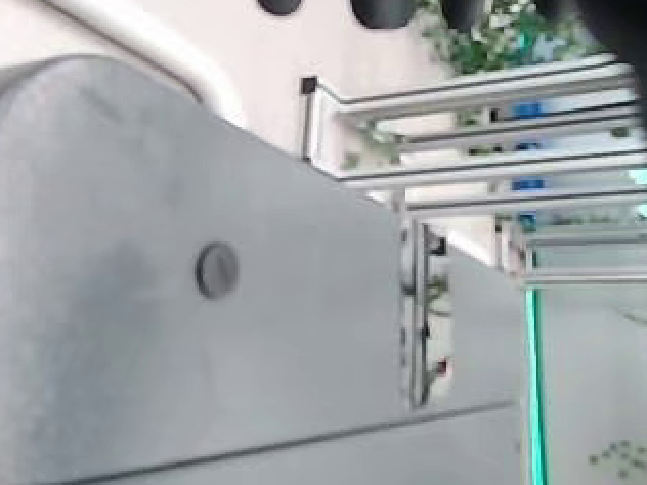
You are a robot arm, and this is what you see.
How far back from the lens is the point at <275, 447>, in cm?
Relative to the camera, the point at <275, 447> sits at a depth of 30.7 centimeters.
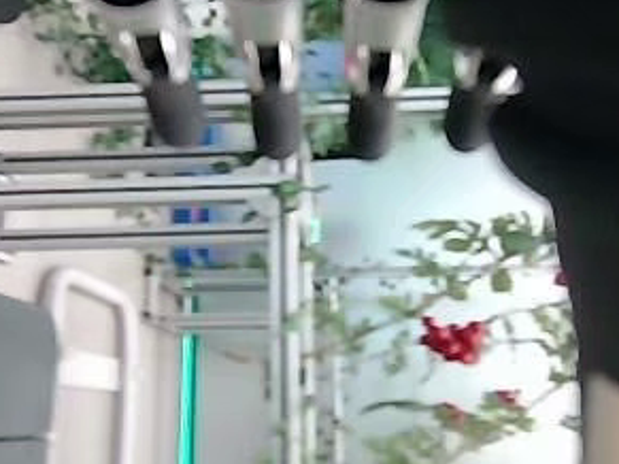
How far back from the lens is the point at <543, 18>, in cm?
Relative to the camera, the point at <543, 18> sits at a depth of 6.6 centimeters.
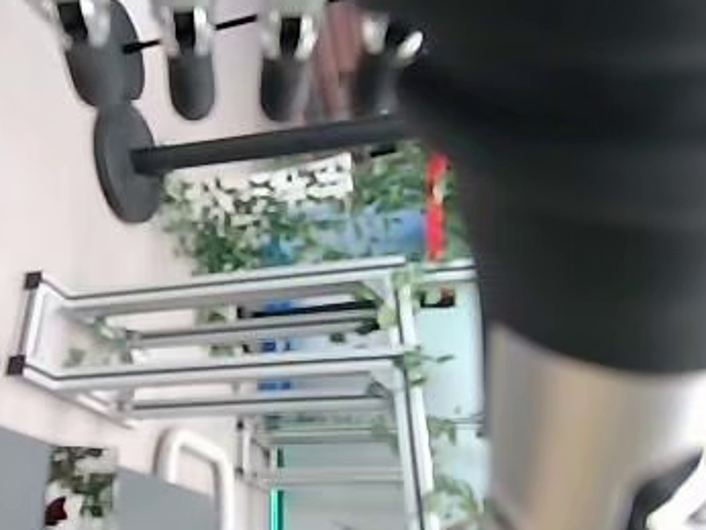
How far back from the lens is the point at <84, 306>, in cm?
Relative to the camera, the point at <84, 306> sits at a depth of 102.6 centimeters.
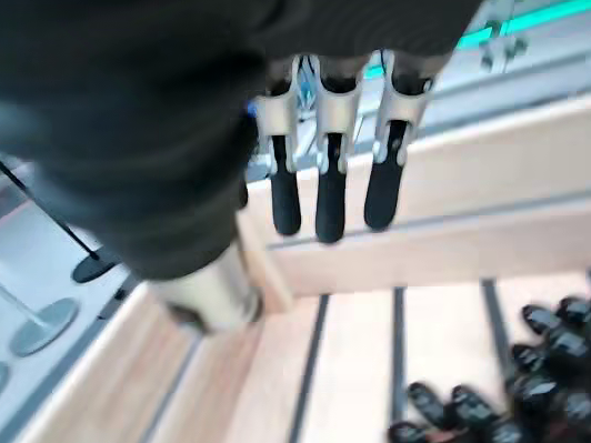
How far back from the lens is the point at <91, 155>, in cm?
Relative to the camera, the point at <91, 155> sits at a depth of 6.5 centimeters.
